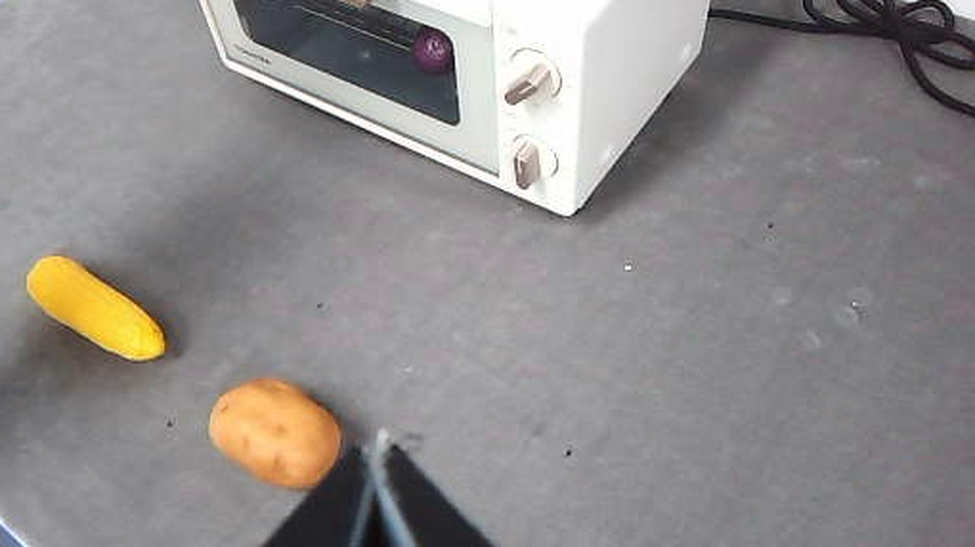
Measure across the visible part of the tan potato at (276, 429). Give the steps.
Real size ≈ 6.0 cm
Opposite edges: (247, 470), (304, 392)
Apparent size = √((304 − 247)² + (470 − 392)²) = 97 px
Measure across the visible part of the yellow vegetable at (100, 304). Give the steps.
Real size ≈ 4.1 cm
Opposite edges: (81, 333), (113, 287)
Apparent size = √((113 − 81)² + (333 − 287)²) = 56 px
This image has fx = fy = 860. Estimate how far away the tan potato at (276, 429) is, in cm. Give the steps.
Distance = focal length × real size ÷ apparent size = 860 × 6.0 ÷ 97 = 53.2 cm
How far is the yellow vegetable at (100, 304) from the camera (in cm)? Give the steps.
Distance = focal length × real size ÷ apparent size = 860 × 4.1 ÷ 56 = 63.0 cm
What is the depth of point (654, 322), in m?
0.610
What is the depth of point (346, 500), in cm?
10.7
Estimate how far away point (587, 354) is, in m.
0.603
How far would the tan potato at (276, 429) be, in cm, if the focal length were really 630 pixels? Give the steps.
Distance = focal length × real size ÷ apparent size = 630 × 6.0 ÷ 97 = 39.0 cm
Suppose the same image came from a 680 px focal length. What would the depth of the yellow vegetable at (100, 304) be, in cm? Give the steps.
Distance = focal length × real size ÷ apparent size = 680 × 4.1 ÷ 56 = 49.8 cm
